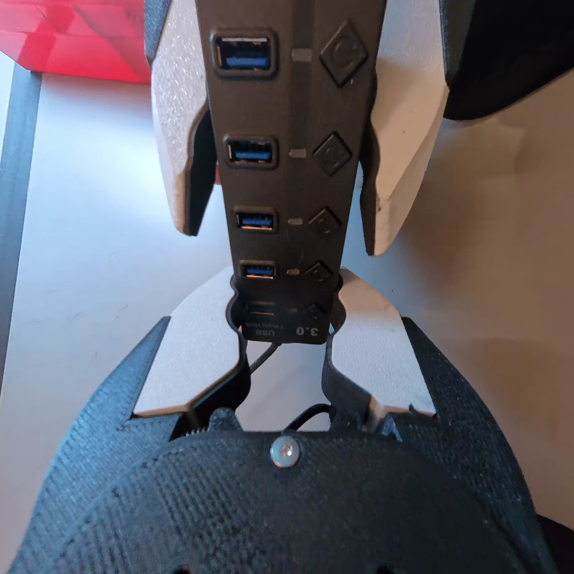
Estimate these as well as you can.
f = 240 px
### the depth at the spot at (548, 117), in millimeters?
Estimated at 203 mm.

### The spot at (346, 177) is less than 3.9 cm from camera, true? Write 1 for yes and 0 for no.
0

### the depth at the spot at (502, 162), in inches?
The depth is 8.0 in.

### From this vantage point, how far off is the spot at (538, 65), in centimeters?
Close to 19.3 cm.

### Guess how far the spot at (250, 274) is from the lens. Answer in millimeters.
The camera is 102 mm from the spot at (250, 274).

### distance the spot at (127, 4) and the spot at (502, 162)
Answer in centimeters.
32.7 cm or so.

